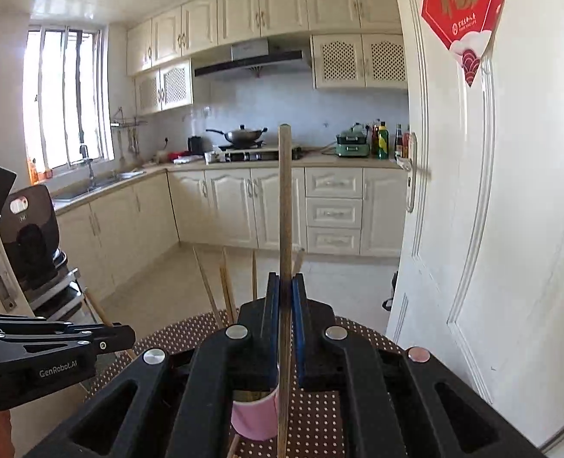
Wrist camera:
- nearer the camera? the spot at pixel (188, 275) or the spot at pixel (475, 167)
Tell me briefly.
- The spot at pixel (475, 167), by the look of it.
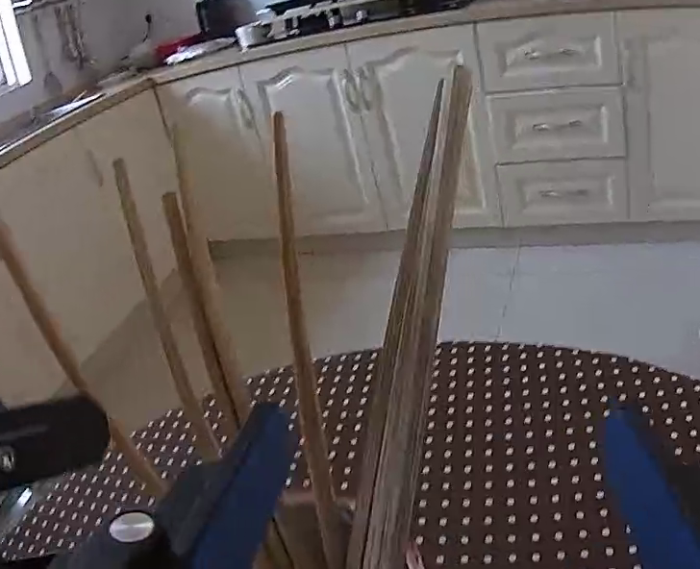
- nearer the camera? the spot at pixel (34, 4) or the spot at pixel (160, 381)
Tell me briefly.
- The spot at pixel (160, 381), by the look of it.
